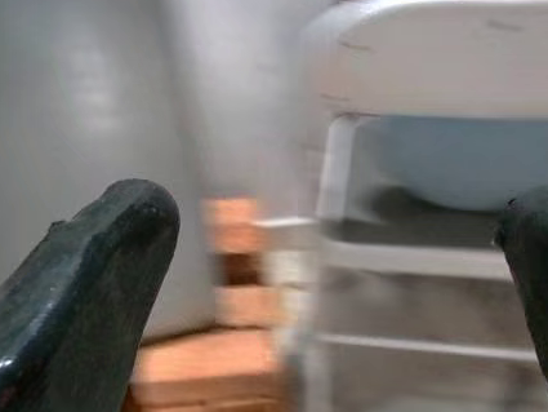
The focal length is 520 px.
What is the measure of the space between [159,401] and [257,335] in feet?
0.58

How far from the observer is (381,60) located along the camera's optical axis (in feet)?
1.80

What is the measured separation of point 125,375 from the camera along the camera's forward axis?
0.277 ft

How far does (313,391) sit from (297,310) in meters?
0.26

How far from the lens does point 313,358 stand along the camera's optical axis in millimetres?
840

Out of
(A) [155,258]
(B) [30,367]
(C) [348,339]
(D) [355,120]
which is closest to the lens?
(B) [30,367]

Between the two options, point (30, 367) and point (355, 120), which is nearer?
point (30, 367)

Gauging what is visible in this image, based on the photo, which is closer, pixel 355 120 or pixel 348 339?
pixel 355 120

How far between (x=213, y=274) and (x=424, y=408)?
42.9 centimetres

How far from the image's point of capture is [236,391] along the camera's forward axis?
0.82 metres

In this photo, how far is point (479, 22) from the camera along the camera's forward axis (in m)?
0.49

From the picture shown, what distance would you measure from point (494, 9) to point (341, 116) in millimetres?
248

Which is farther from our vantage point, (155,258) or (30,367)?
(155,258)

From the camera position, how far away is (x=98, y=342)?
0.233ft

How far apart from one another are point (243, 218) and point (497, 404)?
567 millimetres

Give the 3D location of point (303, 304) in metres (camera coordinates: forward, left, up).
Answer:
(1.128, -0.064, -0.210)

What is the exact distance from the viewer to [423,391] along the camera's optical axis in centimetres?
91.1

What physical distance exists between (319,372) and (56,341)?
2.734ft

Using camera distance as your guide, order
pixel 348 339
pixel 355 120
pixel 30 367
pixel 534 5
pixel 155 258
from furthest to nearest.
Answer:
pixel 348 339 → pixel 355 120 → pixel 534 5 → pixel 155 258 → pixel 30 367

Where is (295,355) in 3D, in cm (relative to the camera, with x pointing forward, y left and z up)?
(101.7, -4.3, -28.8)

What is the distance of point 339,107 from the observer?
655 millimetres

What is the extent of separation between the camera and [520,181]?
28.26 inches

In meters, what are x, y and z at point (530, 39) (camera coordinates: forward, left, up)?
(0.497, -0.254, 0.165)
